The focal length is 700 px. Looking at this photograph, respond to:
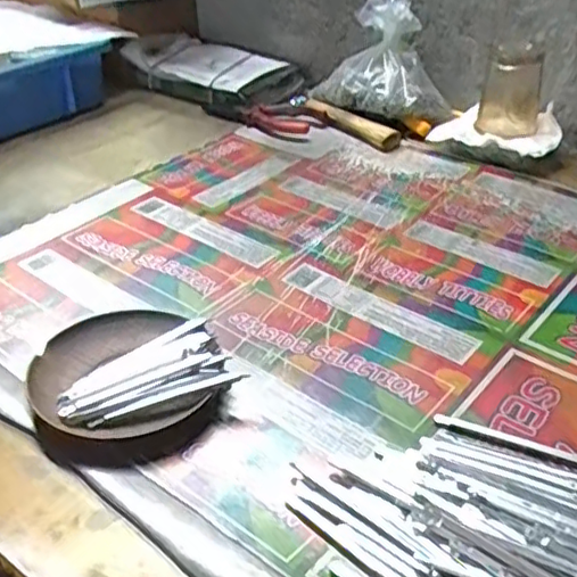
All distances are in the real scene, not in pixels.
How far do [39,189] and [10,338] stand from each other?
228 millimetres

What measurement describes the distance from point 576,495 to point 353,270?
9.47 inches

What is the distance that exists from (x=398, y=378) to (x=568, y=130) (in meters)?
0.384

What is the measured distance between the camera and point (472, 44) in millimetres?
710

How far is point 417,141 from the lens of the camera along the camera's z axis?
717mm

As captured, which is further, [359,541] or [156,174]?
[156,174]

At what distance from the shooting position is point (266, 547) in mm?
338

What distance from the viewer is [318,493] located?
36.4 centimetres

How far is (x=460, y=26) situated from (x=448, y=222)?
0.811 ft

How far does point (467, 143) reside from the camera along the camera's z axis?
2.215ft

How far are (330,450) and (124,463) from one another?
0.374 ft

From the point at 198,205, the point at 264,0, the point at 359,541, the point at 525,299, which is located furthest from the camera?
the point at 264,0

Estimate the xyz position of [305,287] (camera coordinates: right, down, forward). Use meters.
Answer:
(0.013, -0.001, 0.520)

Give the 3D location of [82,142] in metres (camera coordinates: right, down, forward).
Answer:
(-0.217, -0.154, 0.740)

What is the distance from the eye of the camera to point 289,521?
0.352 metres

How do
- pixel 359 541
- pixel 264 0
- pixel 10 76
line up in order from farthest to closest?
pixel 264 0 > pixel 10 76 > pixel 359 541

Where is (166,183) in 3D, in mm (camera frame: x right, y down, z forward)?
(-114, -98, 657)

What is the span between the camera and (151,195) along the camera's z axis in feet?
2.106

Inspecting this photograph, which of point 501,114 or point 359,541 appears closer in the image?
point 359,541

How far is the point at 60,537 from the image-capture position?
34.5 centimetres

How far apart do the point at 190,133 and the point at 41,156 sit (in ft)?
0.505

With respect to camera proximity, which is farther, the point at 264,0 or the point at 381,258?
the point at 264,0

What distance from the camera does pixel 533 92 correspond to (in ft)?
2.176
